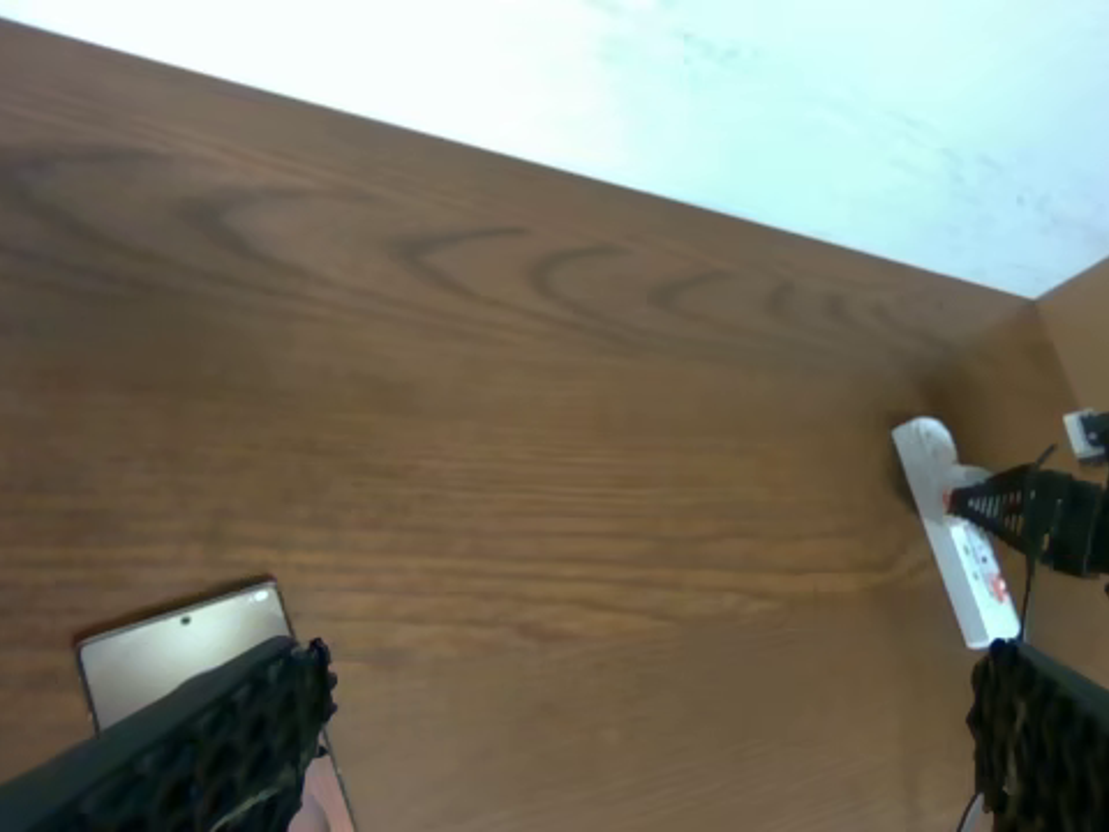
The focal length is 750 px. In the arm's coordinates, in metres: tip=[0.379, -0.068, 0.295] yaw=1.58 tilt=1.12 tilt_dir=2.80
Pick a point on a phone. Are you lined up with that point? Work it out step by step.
Phone: pixel (142, 657)
Where the gripper would land if lowered vertically: (232, 810)
Error right in the image ≈ -0.050 m
Error up in the image ≈ 0.053 m
Image right, in the arm's axes = (cos(yaw), sin(yaw)) = (cos(1.58), sin(1.58)) = (-0.009, 1.000)
Image up, in the arm's axes = (-sin(yaw), cos(yaw)) = (-1.000, -0.009)
Move = error right × image right + error up × image up = -0.050 × (-0.009, 1.000) + 0.053 × (-1.000, -0.009) = (-0.053, -0.050) m
New position = tip + move = (0.379, -0.068) + (-0.053, -0.050) = (0.326, -0.118) m
Distance to move = √((-0.053)² + (-0.050)²) = 0.073 m
Lined up (within 0.02 m)? 0.073 ≥ 0.02, so no
